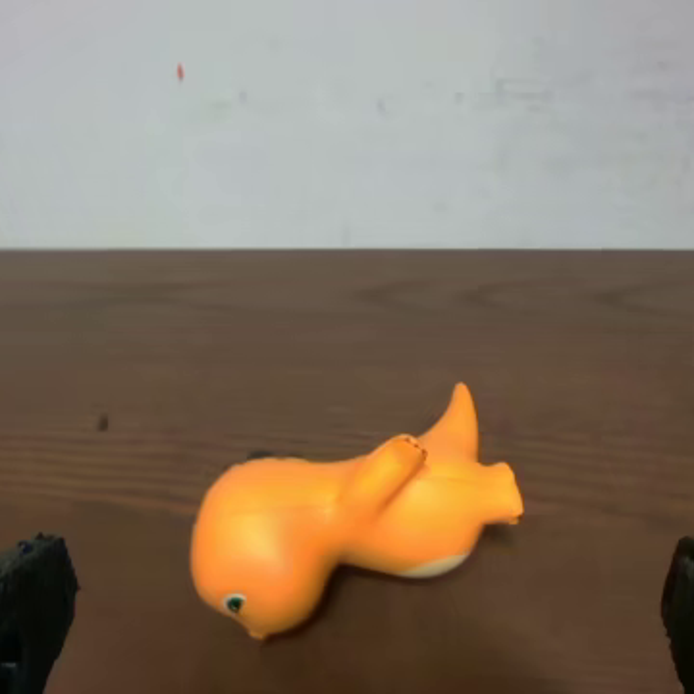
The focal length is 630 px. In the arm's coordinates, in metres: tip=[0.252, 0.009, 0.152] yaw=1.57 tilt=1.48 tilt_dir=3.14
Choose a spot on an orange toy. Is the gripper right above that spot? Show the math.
Orange toy: at (386, 511)
Where the gripper would land: below the picture
Gap right in the picture ≈ 0.010 m
Gap up in the picture ≈ 0.116 m
Picture right, in the arm's axes = (cos(yaw), sin(yaw)) = (cos(1.57), sin(1.57)) = (0.001, 1.000)
Picture up, in the arm's axes = (-sin(yaw), cos(yaw)) = (-1.000, 0.001)
Move = gap right × picture right + gap up × picture up = 0.010 × (0.001, 1.000) + 0.116 × (-1.000, 0.001) = (-0.116, 0.010) m
Goal = tip + move = (0.252, 0.009) + (-0.116, 0.010) = (0.136, 0.019) m
Distance to move = √((-0.116)² + 0.010²) = 0.116 m
Lined up (within 0.02 m)? 0.116 ≥ 0.02, so no
